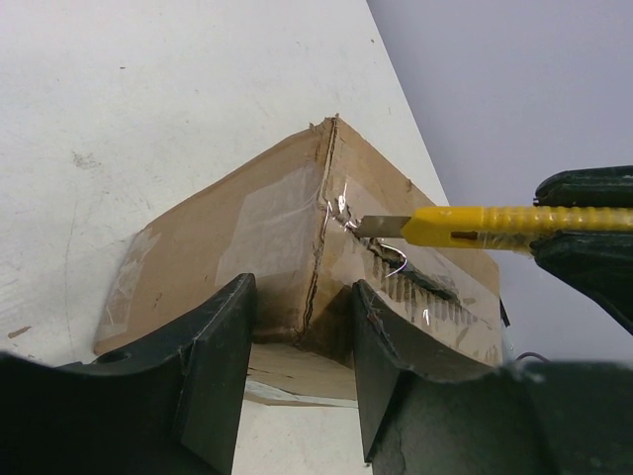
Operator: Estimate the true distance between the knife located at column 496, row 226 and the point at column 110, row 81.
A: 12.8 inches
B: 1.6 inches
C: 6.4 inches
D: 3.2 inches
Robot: A
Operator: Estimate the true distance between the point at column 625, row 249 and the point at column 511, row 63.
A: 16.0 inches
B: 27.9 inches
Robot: B
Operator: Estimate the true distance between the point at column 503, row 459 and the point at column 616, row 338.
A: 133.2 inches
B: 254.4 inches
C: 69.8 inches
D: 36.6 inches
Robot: D
